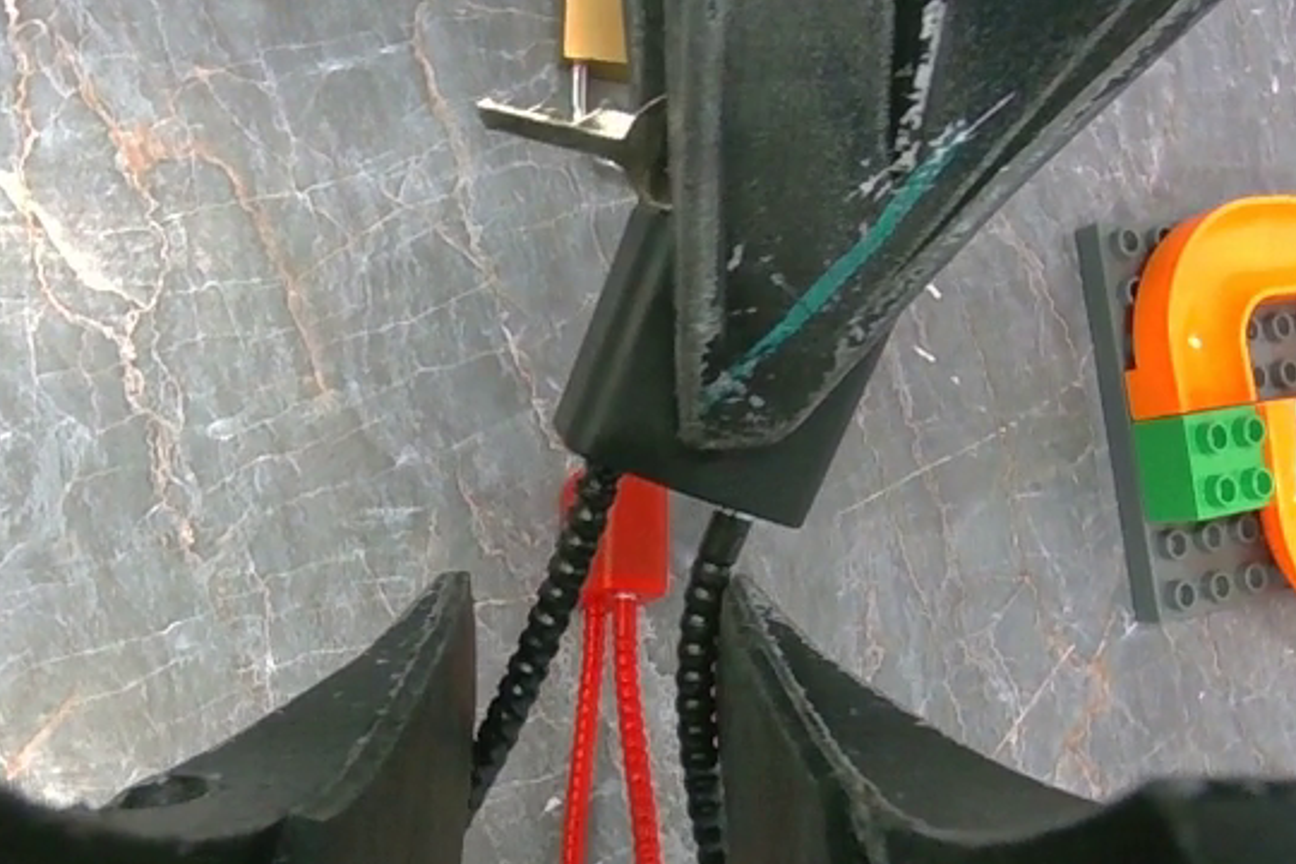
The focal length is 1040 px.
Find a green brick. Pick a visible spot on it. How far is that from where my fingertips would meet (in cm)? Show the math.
Where the fingertips would meet: at (595, 593), depth ≈ 15.0 cm
Green brick: at (1208, 483), depth ≈ 30.5 cm
Ahead = object depth - fingertip depth = 30.5 - 15.0 = 15.5 cm
Right of the fingertips ≈ 17.9 cm
Down from the fingertips ≈ -1.5 cm
Straight-line distance = √(ahead² + right² + down²) = √(15.5² + 17.9² + (-1.5)²) = 23.7 cm
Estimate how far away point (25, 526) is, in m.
0.22
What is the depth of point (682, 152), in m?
0.10
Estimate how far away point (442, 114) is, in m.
0.26
